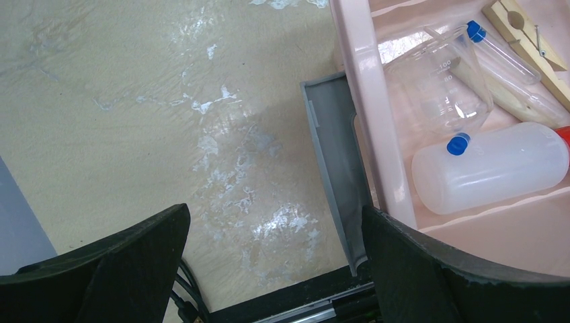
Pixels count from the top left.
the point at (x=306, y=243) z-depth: 11.4 inches
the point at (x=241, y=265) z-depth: 11.5 inches
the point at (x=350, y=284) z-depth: 12.0 inches
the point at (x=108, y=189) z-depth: 10.7 inches
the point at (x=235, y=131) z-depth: 10.5 inches
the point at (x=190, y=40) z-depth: 9.9 inches
